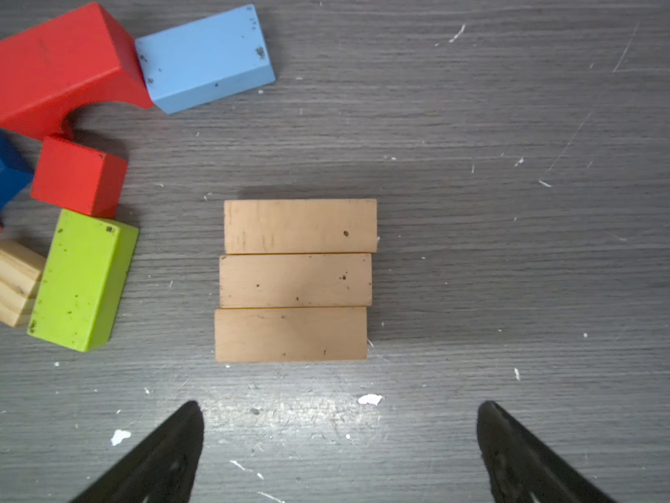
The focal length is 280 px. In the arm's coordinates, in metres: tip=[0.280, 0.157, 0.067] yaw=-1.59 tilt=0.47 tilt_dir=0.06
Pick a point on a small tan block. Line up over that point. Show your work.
Small tan block: pixel (291, 334)
Going straight down, the gripper lands at: (347, 363)
Offset right in the picture ≈ -0.027 m
Offset up in the picture ≈ 0.013 m
Picture right, in the arm's axes = (cos(yaw), sin(yaw)) = (cos(-1.59), sin(-1.59)) = (-0.019, -1.000)
Picture up, in the arm's axes = (-sin(yaw), cos(yaw)) = (1.000, -0.019)
Move = offset right × picture right + offset up × picture up = -0.027 × (-0.019, -1.000) + 0.013 × (1.000, -0.019) = (0.014, 0.027) m
New position = tip + move = (0.280, 0.157) + (0.014, 0.027) = (0.294, 0.184) m
Length of the move = √(0.014² + 0.027²) = 0.030 m
Lined up to begin with (within 0.02 m)? 0.030 ≥ 0.02, so no
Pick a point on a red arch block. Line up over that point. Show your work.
Red arch block: pixel (68, 65)
Going straight down, the gripper lands at: (347, 363)
Offset right in the picture ≈ -0.119 m
Offset up in the picture ≈ 0.127 m
Picture right, in the arm's axes = (cos(yaw), sin(yaw)) = (cos(-1.59), sin(-1.59)) = (-0.019, -1.000)
Picture up, in the arm's axes = (-sin(yaw), cos(yaw)) = (1.000, -0.019)
Move = offset right × picture right + offset up × picture up = -0.119 × (-0.019, -1.000) + 0.127 × (1.000, -0.019) = (0.129, 0.117) m
New position = tip + move = (0.280, 0.157) + (0.129, 0.117) = (0.409, 0.274) m
Length of the move = √(0.129² + 0.117²) = 0.174 m
Lined up to begin with (within 0.02 m)? 0.174 ≥ 0.02, so no
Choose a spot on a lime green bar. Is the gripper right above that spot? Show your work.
Lime green bar: pixel (93, 245)
Going straight down, the gripper lands at: (347, 363)
Offset right in the picture ≈ -0.125 m
Offset up in the picture ≈ 0.055 m
Picture right, in the arm's axes = (cos(yaw), sin(yaw)) = (cos(-1.59), sin(-1.59)) = (-0.019, -1.000)
Picture up, in the arm's axes = (-sin(yaw), cos(yaw)) = (1.000, -0.019)
Move = offset right × picture right + offset up × picture up = -0.125 × (-0.019, -1.000) + 0.055 × (1.000, -0.019) = (0.057, 0.124) m
New position = tip + move = (0.280, 0.157) + (0.057, 0.124) = (0.337, 0.281) m
Length of the move = √(0.057² + 0.124²) = 0.136 m
Lined up (within 0.02 m)? 0.136 ≥ 0.02, so no
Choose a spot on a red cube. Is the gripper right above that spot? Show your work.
Red cube: pixel (79, 179)
Going straight down, the gripper lands at: (347, 363)
Offset right in the picture ≈ -0.131 m
Offset up in the picture ≈ 0.086 m
Picture right, in the arm's axes = (cos(yaw), sin(yaw)) = (cos(-1.59), sin(-1.59)) = (-0.019, -1.000)
Picture up, in the arm's axes = (-sin(yaw), cos(yaw)) = (1.000, -0.019)
Move = offset right × picture right + offset up × picture up = -0.131 × (-0.019, -1.000) + 0.086 × (1.000, -0.019) = (0.088, 0.129) m
New position = tip + move = (0.280, 0.157) + (0.088, 0.129) = (0.368, 0.286) m
Length of the move = √(0.088² + 0.129²) = 0.156 m
Lined up (within 0.02 m)? 0.156 ≥ 0.02, so no
